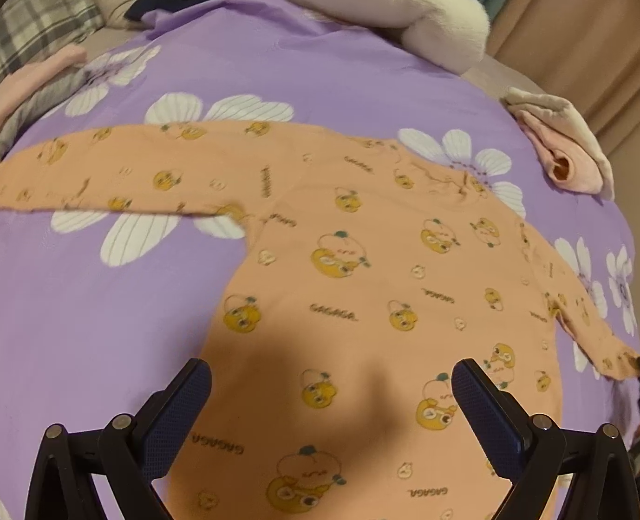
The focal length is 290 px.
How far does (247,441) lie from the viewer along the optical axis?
0.137 m

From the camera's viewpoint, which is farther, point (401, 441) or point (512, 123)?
point (512, 123)

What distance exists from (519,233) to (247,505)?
1.348 feet

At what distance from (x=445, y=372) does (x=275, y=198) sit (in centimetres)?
19.3

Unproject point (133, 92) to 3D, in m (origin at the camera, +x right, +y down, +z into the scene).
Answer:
(-0.243, -0.222, 0.268)

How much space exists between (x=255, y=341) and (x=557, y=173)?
0.558 metres

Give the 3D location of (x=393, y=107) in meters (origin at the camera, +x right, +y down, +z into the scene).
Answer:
(0.104, -0.227, 0.373)

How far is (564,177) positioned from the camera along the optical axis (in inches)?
14.30

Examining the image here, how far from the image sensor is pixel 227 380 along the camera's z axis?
0.497 feet

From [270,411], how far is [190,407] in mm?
76

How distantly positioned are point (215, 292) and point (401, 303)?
137mm

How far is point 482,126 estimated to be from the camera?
0.398 meters

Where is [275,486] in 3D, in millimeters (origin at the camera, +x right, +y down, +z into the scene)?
(-28, 130, 127)

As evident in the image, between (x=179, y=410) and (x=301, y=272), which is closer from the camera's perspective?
(x=179, y=410)

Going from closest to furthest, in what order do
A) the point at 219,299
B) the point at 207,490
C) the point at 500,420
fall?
the point at 500,420 < the point at 207,490 < the point at 219,299

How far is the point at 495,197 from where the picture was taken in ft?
1.108

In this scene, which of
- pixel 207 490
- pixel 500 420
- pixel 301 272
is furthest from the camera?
pixel 301 272

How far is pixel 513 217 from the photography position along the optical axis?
331 mm

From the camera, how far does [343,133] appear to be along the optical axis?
306 mm

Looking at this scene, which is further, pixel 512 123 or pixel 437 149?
pixel 512 123

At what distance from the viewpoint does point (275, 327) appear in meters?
0.177

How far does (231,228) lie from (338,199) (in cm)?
9.6

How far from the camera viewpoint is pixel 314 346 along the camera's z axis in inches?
7.05
